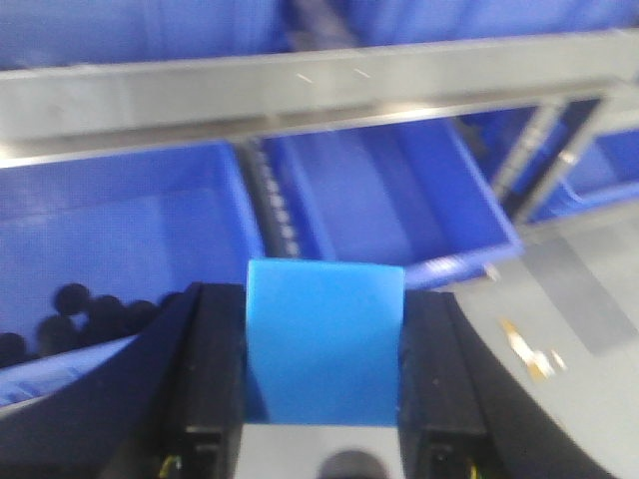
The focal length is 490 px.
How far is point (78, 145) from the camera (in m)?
0.460
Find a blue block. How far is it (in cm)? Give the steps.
Location: (324, 319)
Endpoints: (322, 423), (325, 262)
Size in the image = sqrt((325 - 322)^2 + (423 - 262)^2) = 161 px
True size: about 3.4 cm
Distance = focal length * true size / size in the image = 490 * 3.4 / 161 = 10.3 cm
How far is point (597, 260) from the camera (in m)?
1.417
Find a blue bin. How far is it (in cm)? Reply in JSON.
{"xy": [397, 195], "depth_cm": 117.9}
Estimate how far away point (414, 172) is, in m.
1.195
